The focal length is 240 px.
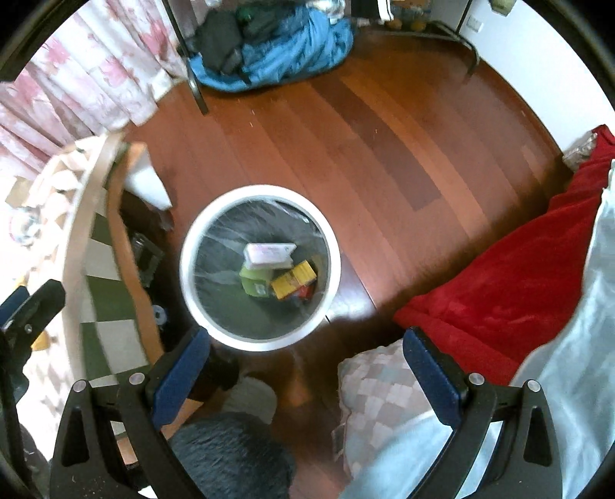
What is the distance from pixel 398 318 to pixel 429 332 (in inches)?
5.14

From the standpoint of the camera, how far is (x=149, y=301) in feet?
1.115

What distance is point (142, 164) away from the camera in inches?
17.34

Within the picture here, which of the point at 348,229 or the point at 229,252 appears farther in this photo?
the point at 348,229

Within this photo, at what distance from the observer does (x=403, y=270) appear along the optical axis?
1.940 feet

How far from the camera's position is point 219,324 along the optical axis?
1.116ft

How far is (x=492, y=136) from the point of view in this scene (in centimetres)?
64.9

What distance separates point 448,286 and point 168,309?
0.686 metres

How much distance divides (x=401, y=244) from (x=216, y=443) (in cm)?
59.7

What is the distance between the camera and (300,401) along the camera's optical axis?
0.550m

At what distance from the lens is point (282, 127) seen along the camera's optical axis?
677 millimetres

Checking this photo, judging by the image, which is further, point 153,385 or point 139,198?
point 139,198

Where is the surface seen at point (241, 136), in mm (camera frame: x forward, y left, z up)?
(681, 211, 409)

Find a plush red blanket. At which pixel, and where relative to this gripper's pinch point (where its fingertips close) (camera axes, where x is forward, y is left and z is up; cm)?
(499, 288), offset (16.1, -31.6, -0.9)

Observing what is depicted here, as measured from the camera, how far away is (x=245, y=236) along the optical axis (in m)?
0.462

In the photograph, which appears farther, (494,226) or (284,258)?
(494,226)

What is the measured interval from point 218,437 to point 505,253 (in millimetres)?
599

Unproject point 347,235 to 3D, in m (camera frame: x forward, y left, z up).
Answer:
(0.612, -0.107, 0.065)
